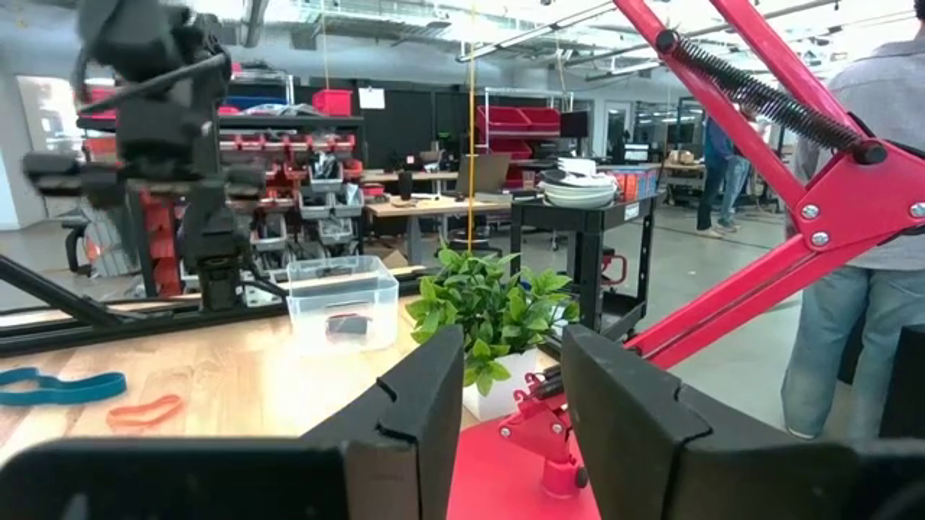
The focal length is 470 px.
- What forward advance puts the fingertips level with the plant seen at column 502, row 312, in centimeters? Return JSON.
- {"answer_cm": 26.1}
